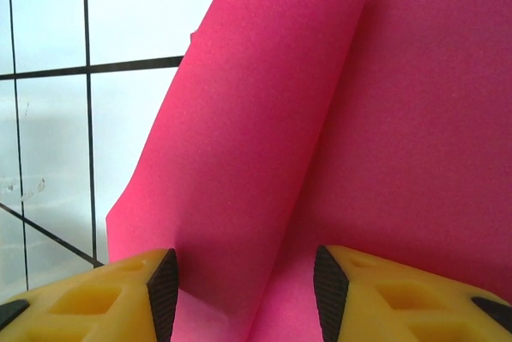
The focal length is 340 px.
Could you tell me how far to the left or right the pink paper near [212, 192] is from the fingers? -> About 0.9 centimetres left, I think.
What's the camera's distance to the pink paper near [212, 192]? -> The camera is 8.6 centimetres from the pink paper near [212, 192].
